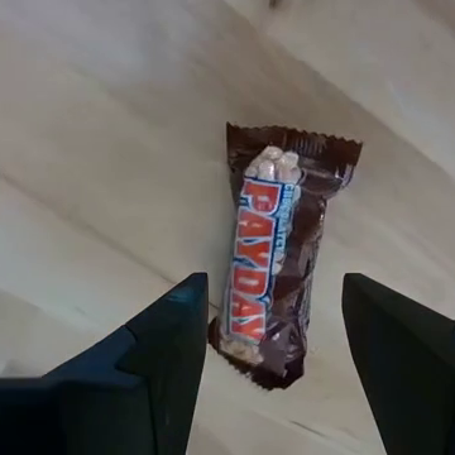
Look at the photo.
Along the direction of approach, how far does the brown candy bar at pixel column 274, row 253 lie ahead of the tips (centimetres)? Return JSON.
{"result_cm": 2.6}
